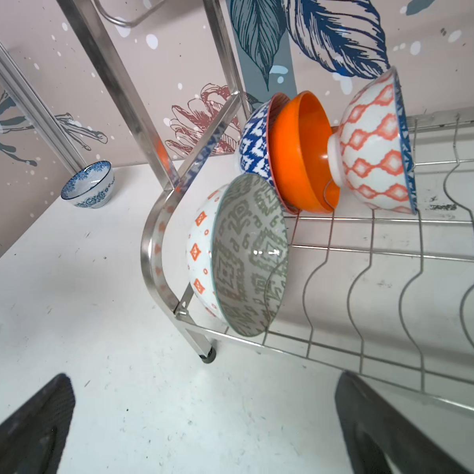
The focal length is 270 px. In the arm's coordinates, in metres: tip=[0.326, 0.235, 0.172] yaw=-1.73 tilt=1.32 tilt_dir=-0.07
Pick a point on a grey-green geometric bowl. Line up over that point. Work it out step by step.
Grey-green geometric bowl: pixel (250, 239)
Where the gripper would land: (275, 469)
Offset right in the picture: about 0.018 m, after correcting for the viewing angle (in raw pixels, the point is left of the landing spot)
Offset up in the picture: about 0.154 m
Picture right, in the arm's axes = (cos(yaw), sin(yaw)) = (cos(-1.73), sin(-1.73)) = (-0.159, -0.987)
Picture up, in the arm's axes = (-sin(yaw), cos(yaw)) = (0.987, -0.159)
Move = offset right * picture right + offset up * picture up = 0.018 * (-0.159, -0.987) + 0.154 * (0.987, -0.159) = (0.149, -0.042) m
Target = tip + move = (0.326, 0.235) + (0.149, -0.042) = (0.475, 0.193) m
Length of the move = sqrt(0.149^2 + (-0.042)^2) = 0.155 m
Already lined up (within 0.02 m)? 0.155 >= 0.02, so no
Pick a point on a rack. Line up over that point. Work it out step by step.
Rack: pixel (465, 334)
Where the gripper would land: (275, 469)
Offset right in the picture: about 0.164 m
Offset up in the picture: about 0.067 m
Picture right, in the arm's axes = (cos(yaw), sin(yaw)) = (cos(-1.73), sin(-1.73)) = (-0.159, -0.987)
Picture up, in the arm's axes = (-sin(yaw), cos(yaw)) = (0.987, -0.159)
Move = offset right * picture right + offset up * picture up = 0.164 * (-0.159, -0.987) + 0.067 * (0.987, -0.159) = (0.040, -0.173) m
Target = tip + move = (0.326, 0.235) + (0.040, -0.173) = (0.366, 0.062) m
Length of the move = sqrt(0.040^2 + (-0.173)^2) = 0.178 m
Already lined up (within 0.02 m)? 0.178 >= 0.02, so no
